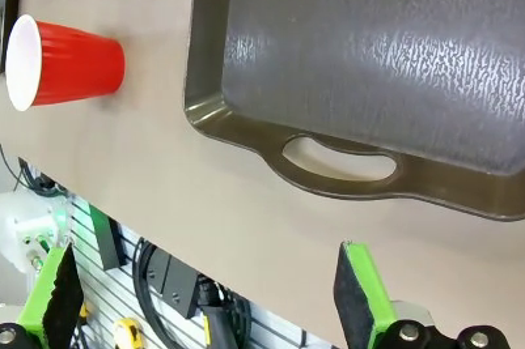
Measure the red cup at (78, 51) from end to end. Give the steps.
True size ≈ 12.8 cm
Endpoints: (6, 66), (119, 44)
Apparent size = √((119 - 6)² + (66 - 44)²) = 115 px
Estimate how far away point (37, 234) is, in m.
0.935
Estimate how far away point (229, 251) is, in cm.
39.2
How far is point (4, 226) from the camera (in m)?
0.908
